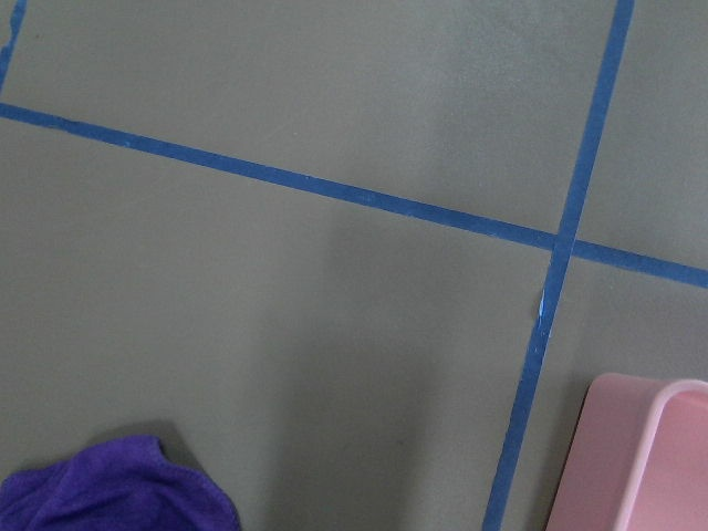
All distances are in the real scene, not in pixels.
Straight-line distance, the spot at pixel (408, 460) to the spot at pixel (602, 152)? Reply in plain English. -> Straight-line distance, the spot at pixel (408, 460) to the spot at pixel (602, 152): 21.6 cm.
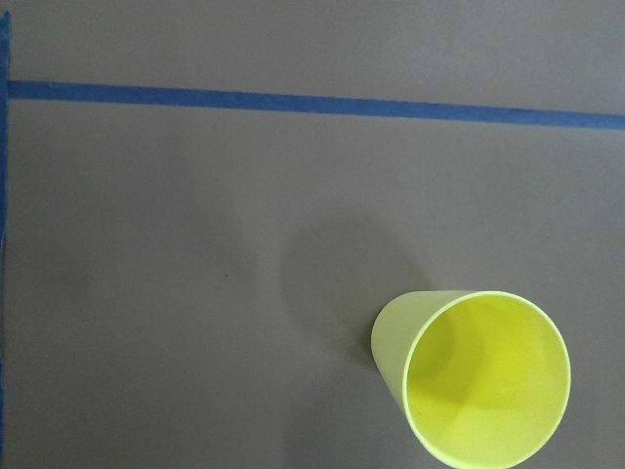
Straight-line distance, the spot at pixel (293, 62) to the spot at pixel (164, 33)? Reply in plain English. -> Straight-line distance, the spot at pixel (293, 62) to the spot at pixel (164, 33): 7.1 cm.
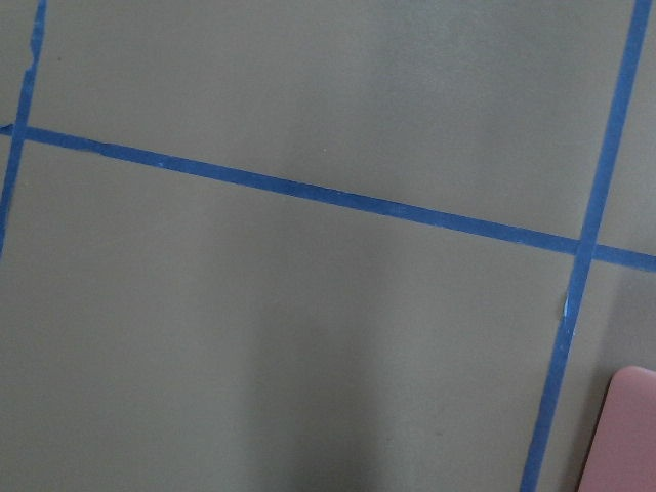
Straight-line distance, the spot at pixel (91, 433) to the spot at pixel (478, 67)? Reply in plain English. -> Straight-line distance, the spot at pixel (91, 433) to the spot at pixel (478, 67): 37.0 cm.
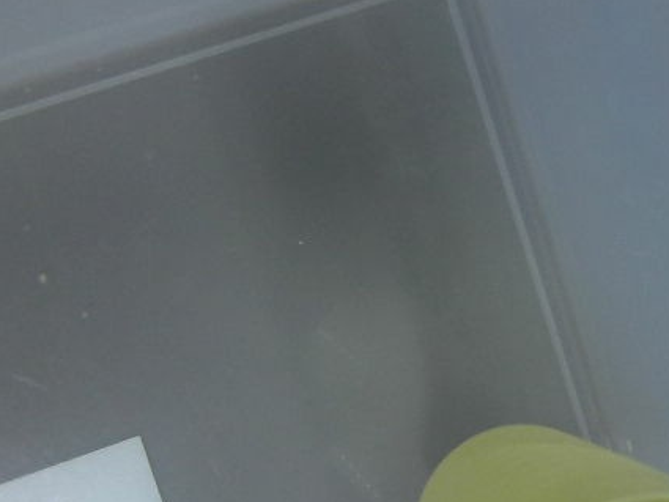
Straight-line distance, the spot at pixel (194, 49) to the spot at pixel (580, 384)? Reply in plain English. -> Straight-line distance, the spot at pixel (194, 49) to the spot at pixel (580, 384): 14.8 cm.
